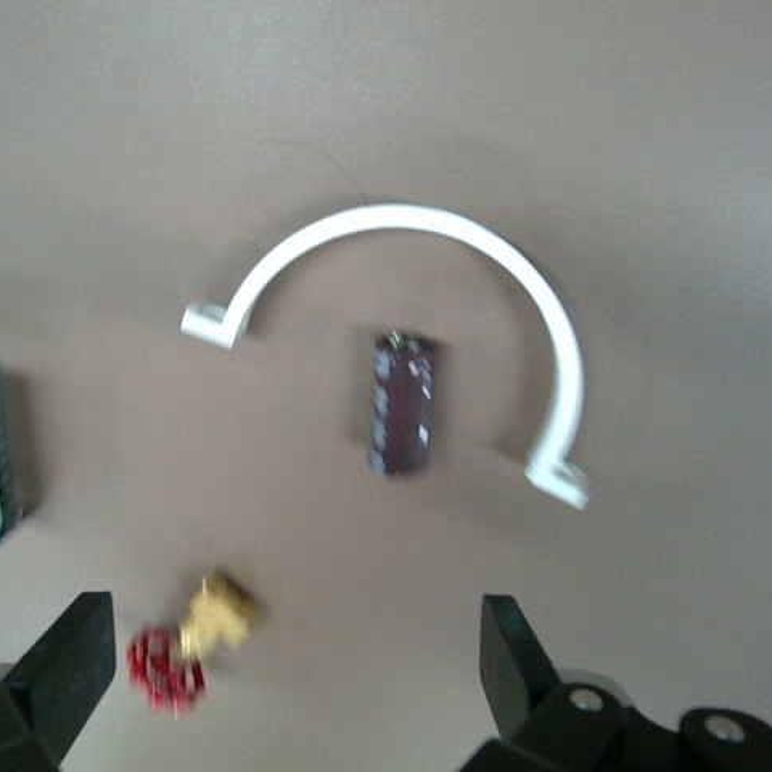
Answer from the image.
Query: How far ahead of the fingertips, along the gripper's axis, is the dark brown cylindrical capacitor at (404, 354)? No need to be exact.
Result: About 0.11 meters.
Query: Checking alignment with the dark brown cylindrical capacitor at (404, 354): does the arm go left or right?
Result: Right.
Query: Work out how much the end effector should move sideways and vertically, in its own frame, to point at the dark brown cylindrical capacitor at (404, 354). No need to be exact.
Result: Right: 0.04 meters / up: 0.07 meters.
